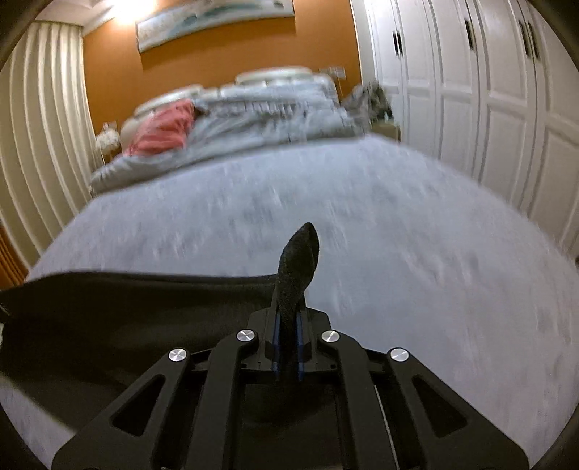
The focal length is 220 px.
Is it pixel x=364, y=118 or pixel x=144, y=194 that's farther from the camera?
Answer: pixel x=364, y=118
depth check: pixel x=210, y=213 beyond pixel x=440, y=135?
Answer: no
So how far away from us is pixel x=134, y=176 in this picture? I need it in millimetres. Number only.
Answer: 904
Is it the case that pixel x=195, y=363 lies farther from the camera than pixel x=343, y=162?
Answer: no
Estimate the true distance between pixel x=210, y=213 and pixel x=144, y=194. I need it in millimetres. Number only.
Answer: 463
Compute the norm of the vector from pixel x=134, y=176 to pixel x=364, y=118. I need it in millimetres. Number only.
Answer: 1237
